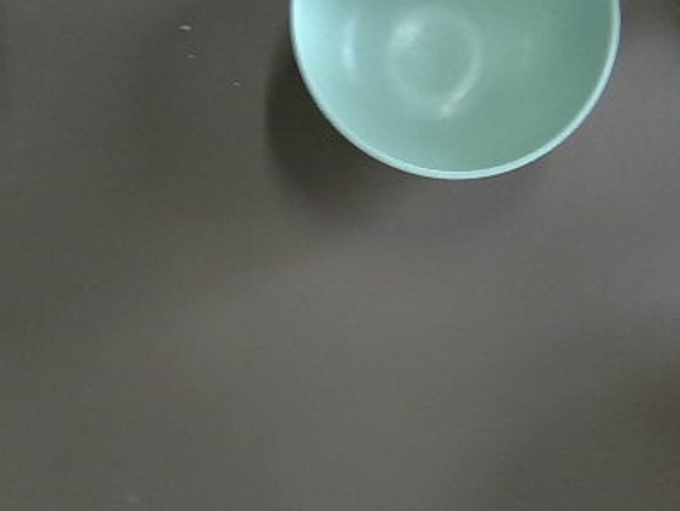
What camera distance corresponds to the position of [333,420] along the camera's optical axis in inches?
14.74

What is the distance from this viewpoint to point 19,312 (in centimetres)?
36.2

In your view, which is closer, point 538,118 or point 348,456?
point 538,118

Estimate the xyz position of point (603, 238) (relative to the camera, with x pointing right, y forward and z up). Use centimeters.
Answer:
(12.6, 38.8, 0.8)

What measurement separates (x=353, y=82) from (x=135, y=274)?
0.438 feet

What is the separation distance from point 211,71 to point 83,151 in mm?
70

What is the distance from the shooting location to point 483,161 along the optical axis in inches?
13.12

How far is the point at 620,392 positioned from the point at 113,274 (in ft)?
0.805

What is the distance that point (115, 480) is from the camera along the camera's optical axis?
0.364 metres

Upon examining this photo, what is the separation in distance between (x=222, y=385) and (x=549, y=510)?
0.540 feet

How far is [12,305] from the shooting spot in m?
0.362

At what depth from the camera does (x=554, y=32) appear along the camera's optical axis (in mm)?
354

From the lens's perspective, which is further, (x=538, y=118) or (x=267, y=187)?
(x=267, y=187)

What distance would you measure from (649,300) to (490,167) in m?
0.123

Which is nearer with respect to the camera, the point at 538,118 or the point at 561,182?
the point at 538,118

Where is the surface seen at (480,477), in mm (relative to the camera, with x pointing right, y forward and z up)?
(66, 381, -104)

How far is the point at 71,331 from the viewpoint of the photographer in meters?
0.364

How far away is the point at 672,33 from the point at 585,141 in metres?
0.069

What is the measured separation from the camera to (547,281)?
0.385 m

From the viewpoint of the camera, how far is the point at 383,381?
0.377 metres

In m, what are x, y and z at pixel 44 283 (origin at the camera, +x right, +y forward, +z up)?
(-0.136, 0.363, -0.013)
